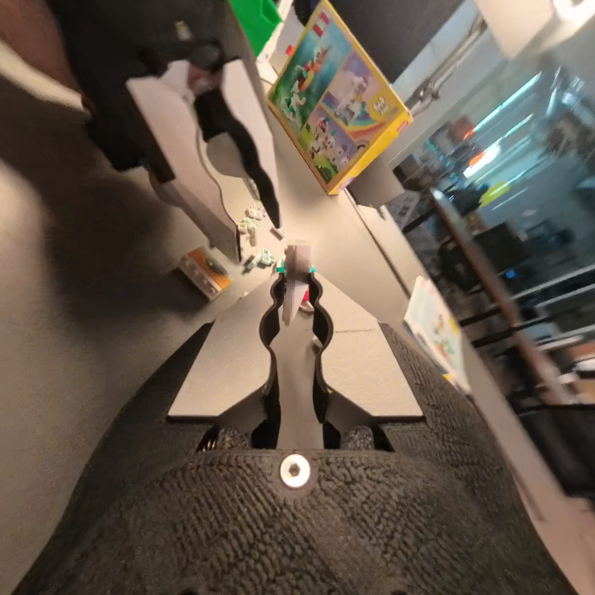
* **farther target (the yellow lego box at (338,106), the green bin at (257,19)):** yellow lego box
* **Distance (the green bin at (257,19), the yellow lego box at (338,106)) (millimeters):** 132
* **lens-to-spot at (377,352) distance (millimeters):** 82
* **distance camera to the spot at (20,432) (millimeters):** 96
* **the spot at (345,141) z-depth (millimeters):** 359
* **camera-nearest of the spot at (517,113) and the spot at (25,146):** spot at (25,146)
